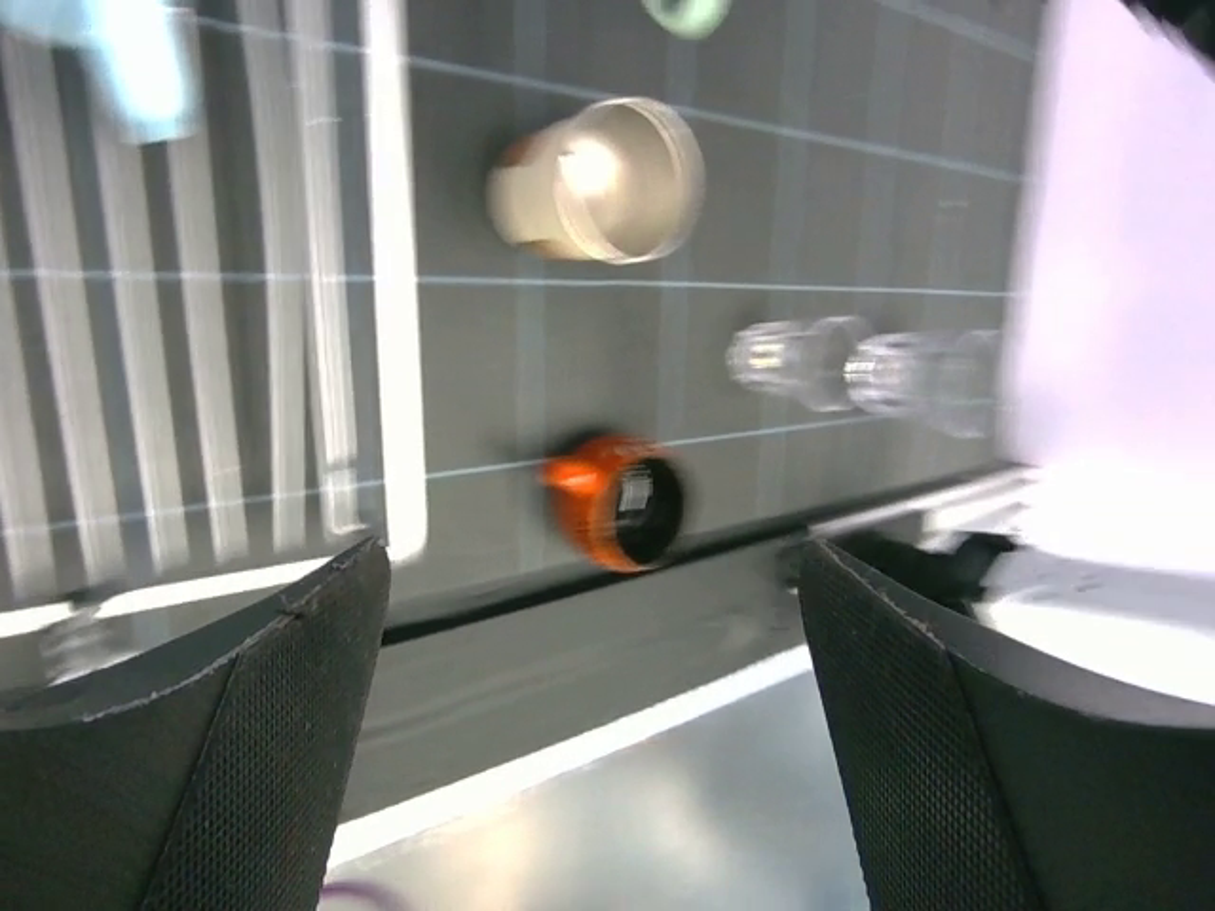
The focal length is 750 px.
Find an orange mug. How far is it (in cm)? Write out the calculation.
Location: (617, 488)
Edge pixels: (590, 440), (651, 567)
Size in the image = √((651 − 590)² + (567 − 440)²) = 141 px
Physical size ≈ 8.7 cm
Distance from the camera = focal length × physical size ÷ size in the image = 750 × 8.7 ÷ 141 = 46.3 cm
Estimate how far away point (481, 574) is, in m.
0.455
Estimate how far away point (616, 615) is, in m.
0.520
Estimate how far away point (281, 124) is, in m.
0.347
